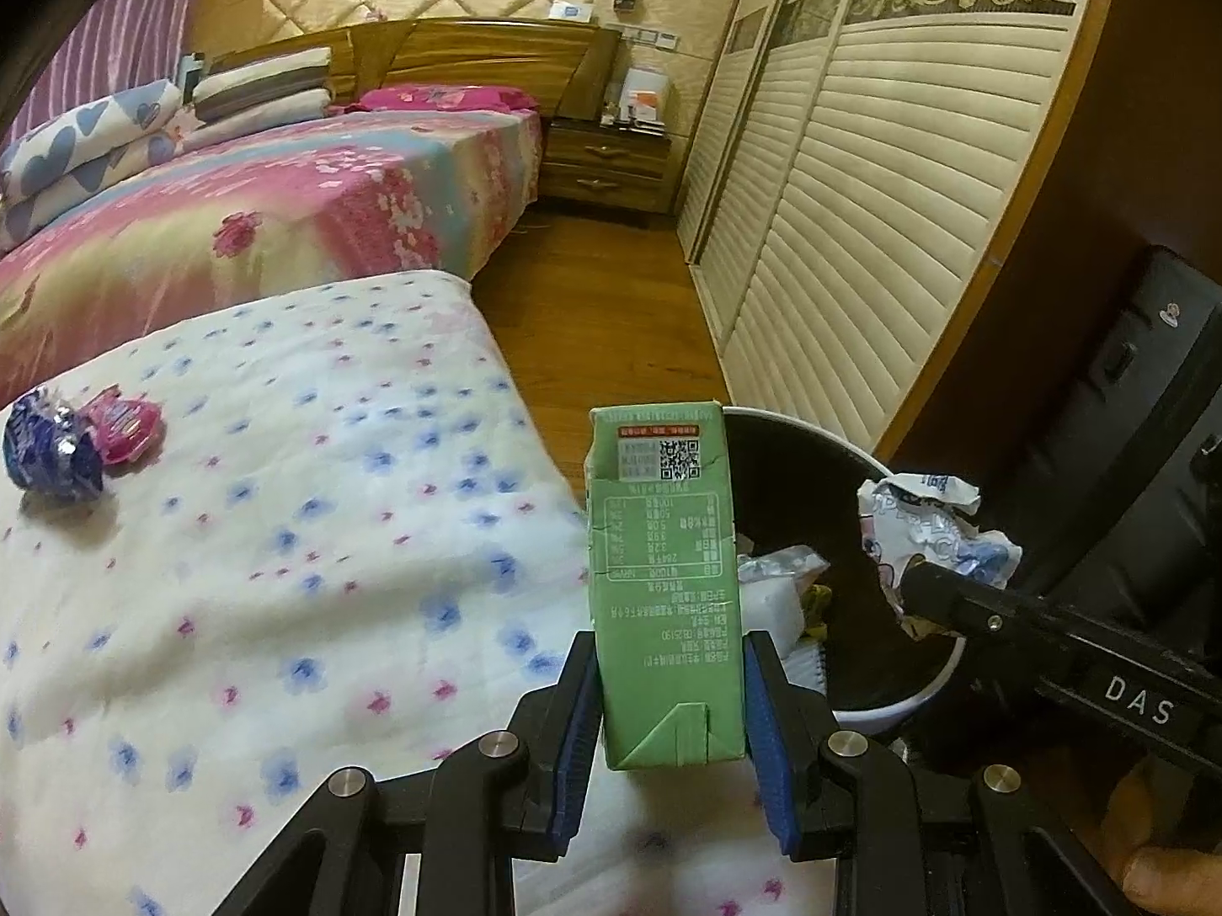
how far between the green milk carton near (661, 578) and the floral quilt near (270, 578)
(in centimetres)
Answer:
Close to 13.9 cm.
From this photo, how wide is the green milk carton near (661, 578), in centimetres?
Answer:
Maybe 3.1 cm.
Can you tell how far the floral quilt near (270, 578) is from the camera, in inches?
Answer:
5.6 in.
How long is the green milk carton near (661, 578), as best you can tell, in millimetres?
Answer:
Around 78 mm, longest side.
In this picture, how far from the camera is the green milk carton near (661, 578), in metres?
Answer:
About 0.110 m.
